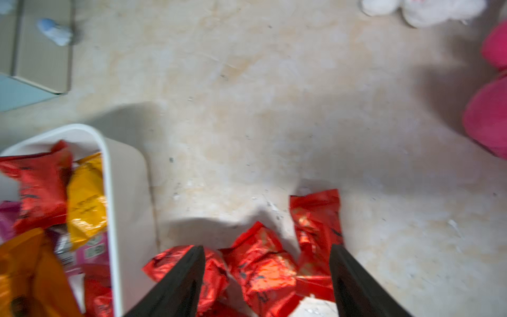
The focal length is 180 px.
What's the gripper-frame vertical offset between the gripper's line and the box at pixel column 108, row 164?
up by 7 millimetres
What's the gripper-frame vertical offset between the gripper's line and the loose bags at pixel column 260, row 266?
down by 79 millimetres
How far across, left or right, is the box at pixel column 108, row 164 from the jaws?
left by 141 millimetres
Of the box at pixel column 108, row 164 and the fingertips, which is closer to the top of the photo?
the box at pixel column 108, row 164
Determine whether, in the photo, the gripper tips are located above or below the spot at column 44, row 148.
below
